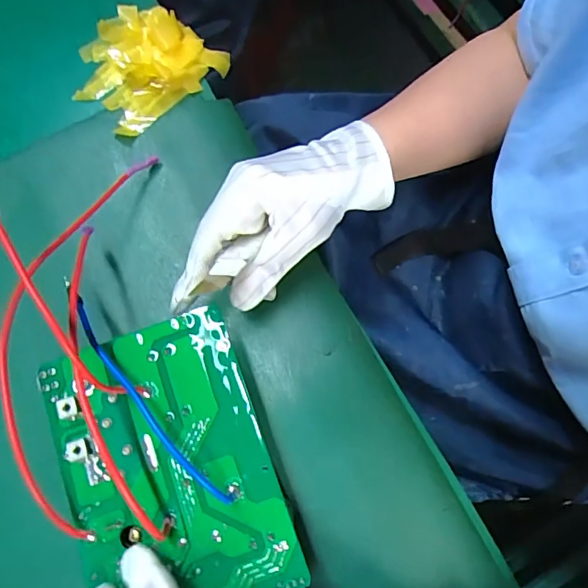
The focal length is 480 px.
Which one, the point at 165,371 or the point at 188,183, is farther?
the point at 188,183

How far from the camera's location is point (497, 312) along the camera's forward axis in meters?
0.403

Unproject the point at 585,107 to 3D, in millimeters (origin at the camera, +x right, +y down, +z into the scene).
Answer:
(176, -112, 290)

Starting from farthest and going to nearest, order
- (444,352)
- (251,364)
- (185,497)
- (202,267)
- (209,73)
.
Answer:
(444,352) → (209,73) → (251,364) → (202,267) → (185,497)

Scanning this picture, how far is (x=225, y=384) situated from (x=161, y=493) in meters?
0.067

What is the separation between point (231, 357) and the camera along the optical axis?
0.916 ft

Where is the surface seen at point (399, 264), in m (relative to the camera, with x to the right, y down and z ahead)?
(0.105, -0.029, 0.478)

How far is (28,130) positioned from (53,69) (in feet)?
0.219

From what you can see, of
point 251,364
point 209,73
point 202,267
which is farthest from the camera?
point 209,73

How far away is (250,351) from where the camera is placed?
33.1 cm

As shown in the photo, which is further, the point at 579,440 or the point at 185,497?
the point at 579,440

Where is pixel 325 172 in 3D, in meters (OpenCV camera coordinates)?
(0.020, -0.076, 0.302)

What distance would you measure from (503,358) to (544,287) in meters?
0.106

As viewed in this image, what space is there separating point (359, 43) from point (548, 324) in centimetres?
122.9

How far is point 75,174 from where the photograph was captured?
0.365 meters

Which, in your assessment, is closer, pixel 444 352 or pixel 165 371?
pixel 165 371

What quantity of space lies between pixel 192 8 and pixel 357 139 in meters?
0.610

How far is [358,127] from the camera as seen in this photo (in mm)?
329

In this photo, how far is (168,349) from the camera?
27.9 centimetres

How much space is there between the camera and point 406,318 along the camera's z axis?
1.439ft

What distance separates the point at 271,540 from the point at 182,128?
0.947 ft

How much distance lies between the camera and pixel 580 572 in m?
0.704

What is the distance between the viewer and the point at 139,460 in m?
0.265
